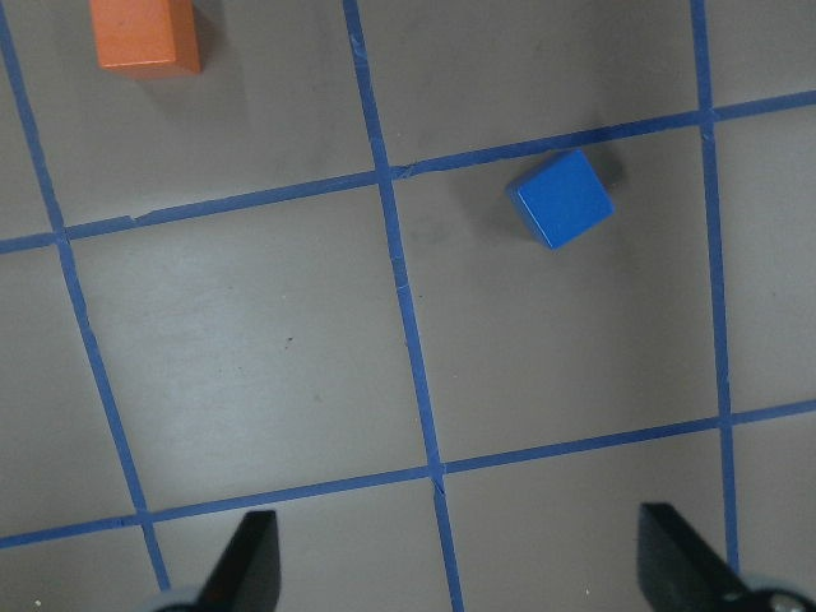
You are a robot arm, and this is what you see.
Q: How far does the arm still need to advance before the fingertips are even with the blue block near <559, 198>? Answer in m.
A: 0.243m
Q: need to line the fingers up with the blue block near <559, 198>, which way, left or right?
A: Right
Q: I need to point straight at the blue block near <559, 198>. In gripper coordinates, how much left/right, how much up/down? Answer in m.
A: 0.085m to the right, 0.103m up
